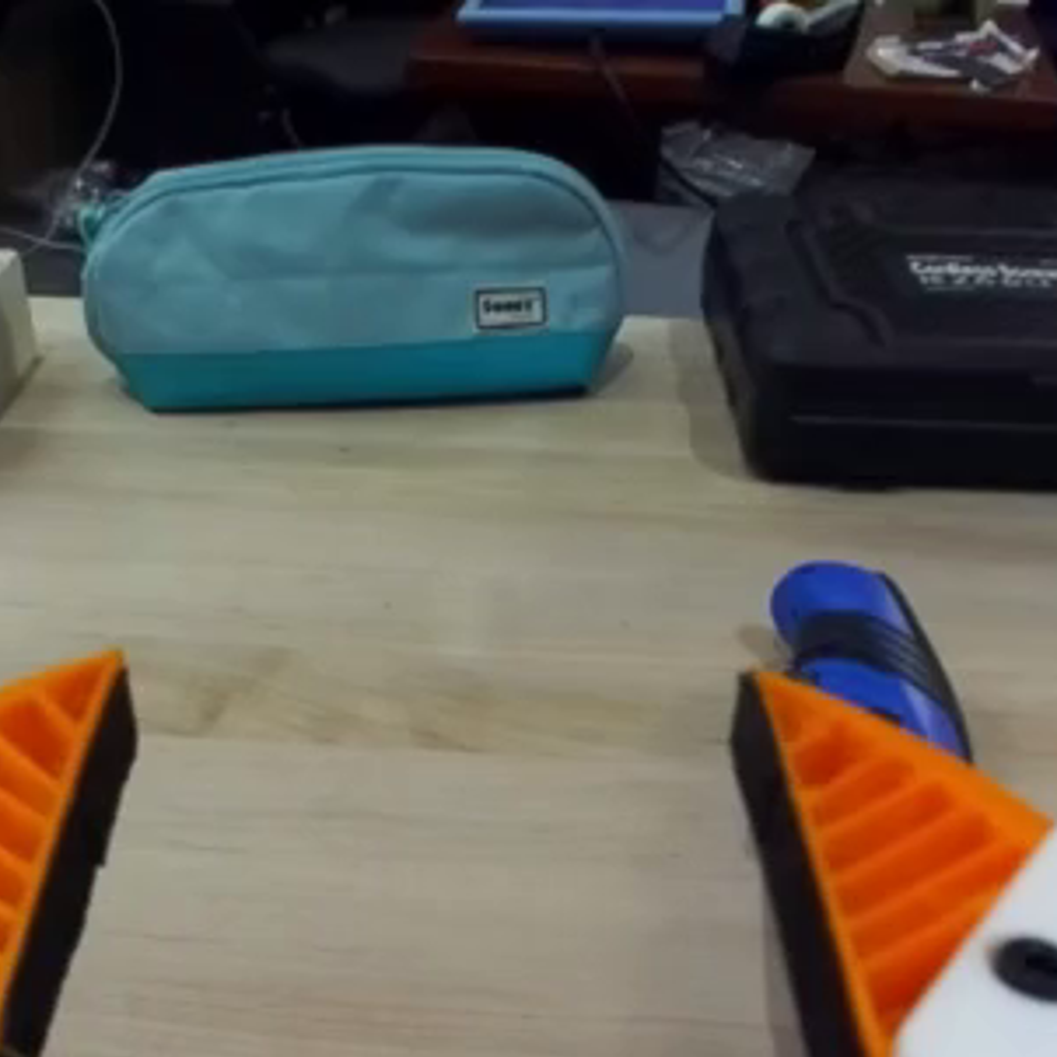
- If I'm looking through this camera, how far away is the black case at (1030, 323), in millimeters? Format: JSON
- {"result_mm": 508}
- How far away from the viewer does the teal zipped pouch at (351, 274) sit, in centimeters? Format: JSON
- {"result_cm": 55.1}
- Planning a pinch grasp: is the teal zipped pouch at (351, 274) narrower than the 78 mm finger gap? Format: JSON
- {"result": false}
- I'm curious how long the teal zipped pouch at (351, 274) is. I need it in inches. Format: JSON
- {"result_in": 9.4}
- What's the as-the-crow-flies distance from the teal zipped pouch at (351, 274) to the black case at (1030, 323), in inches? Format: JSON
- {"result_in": 10.9}
